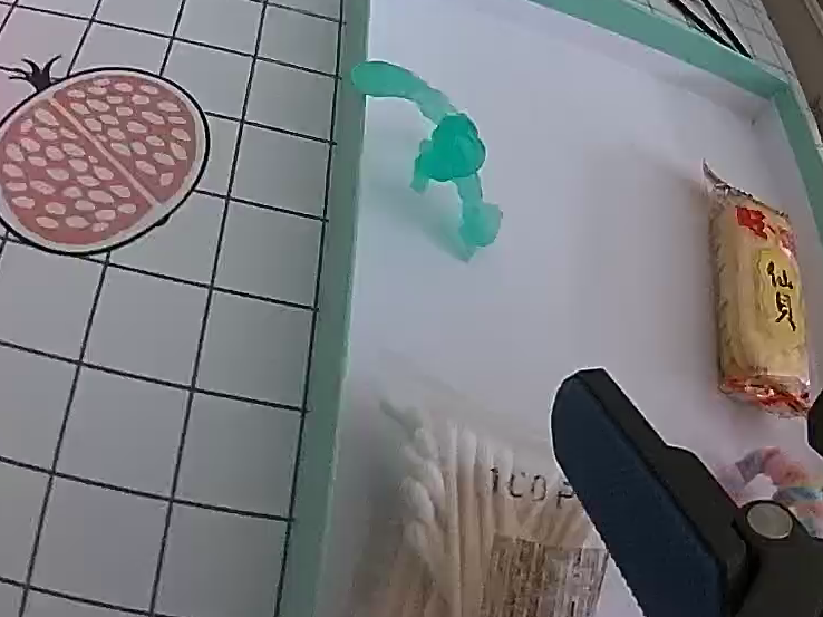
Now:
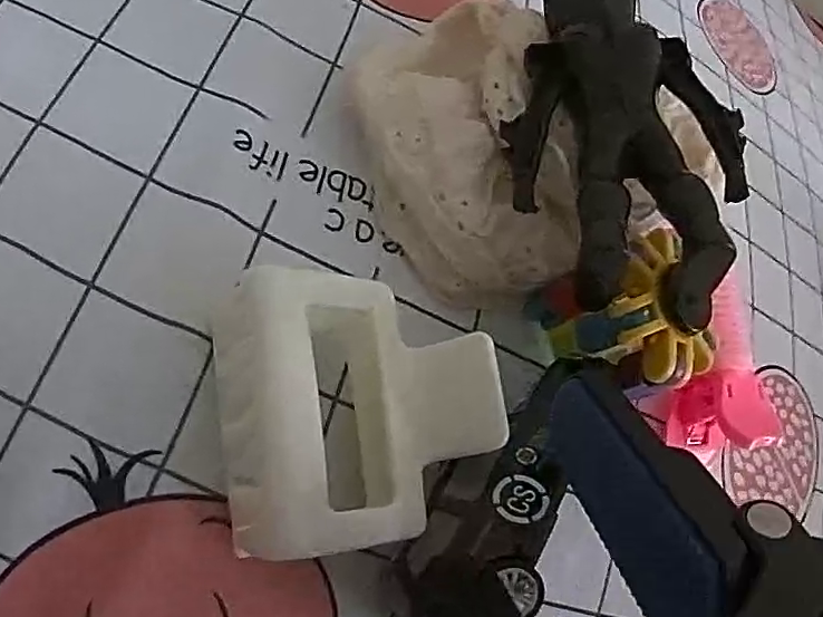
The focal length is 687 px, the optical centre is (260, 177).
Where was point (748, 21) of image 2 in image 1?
out of view
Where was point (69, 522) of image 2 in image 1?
out of view
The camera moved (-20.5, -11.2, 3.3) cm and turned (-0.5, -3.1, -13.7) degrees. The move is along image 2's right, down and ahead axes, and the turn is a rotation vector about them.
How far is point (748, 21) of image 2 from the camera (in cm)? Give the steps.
Match in image 1: out of view, so can't triangulate
Depth by eye ≈ 30.0 cm
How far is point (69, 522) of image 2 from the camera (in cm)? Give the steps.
Match in image 1: out of view, so can't triangulate
Depth by eye ≈ 11.2 cm
